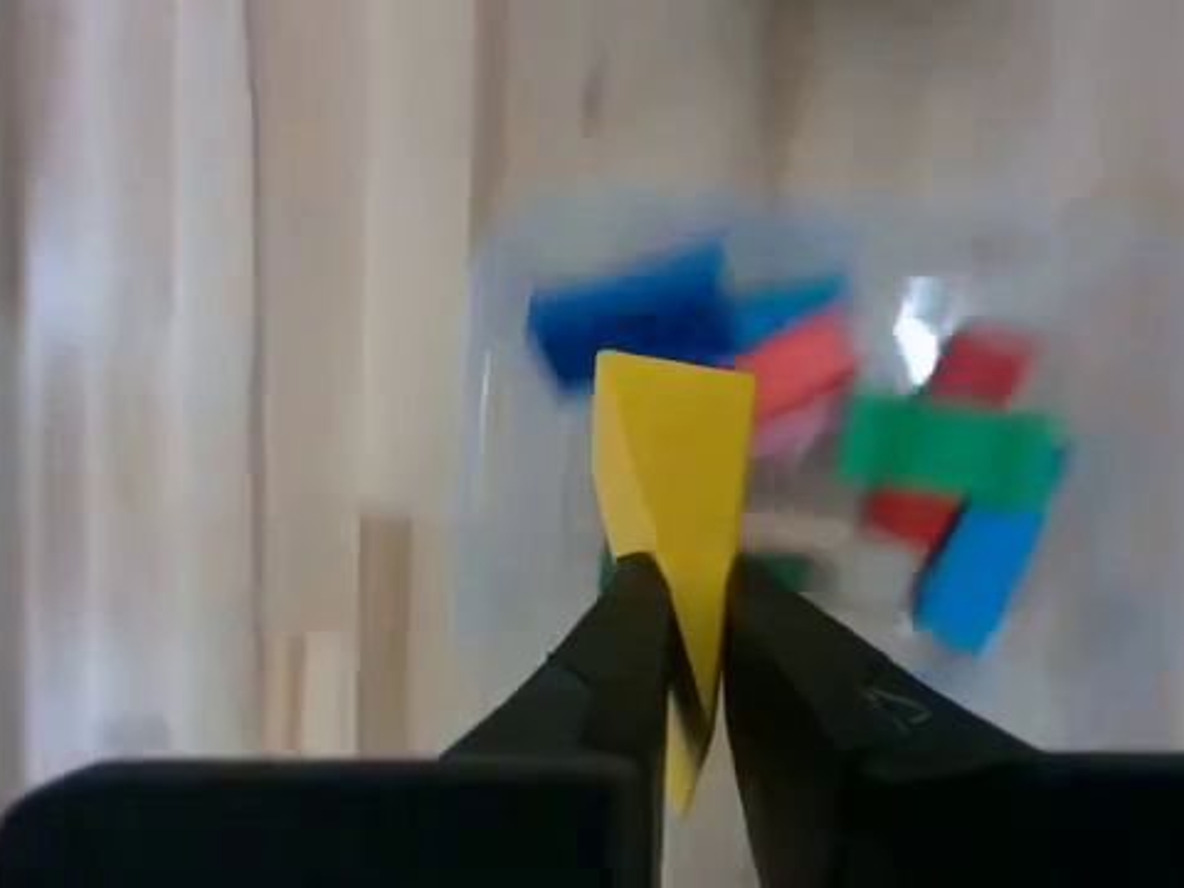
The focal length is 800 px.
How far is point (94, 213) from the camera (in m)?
0.346
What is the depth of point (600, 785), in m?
0.035
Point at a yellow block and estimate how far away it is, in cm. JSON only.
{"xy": [674, 408], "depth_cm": 12.1}
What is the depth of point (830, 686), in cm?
6.9
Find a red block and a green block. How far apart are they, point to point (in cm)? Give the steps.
Red block: pixel (800, 366), depth ≈ 26.4 cm
Green block: pixel (926, 445), depth ≈ 25.9 cm
Gap across the image ≈ 4.8 cm
Depth gap = 26.4 − 25.9 = 0.5 cm
Distance = √(gap across the image² + depth gap²) = √(4.8² + 0.5²) = 4.8 cm
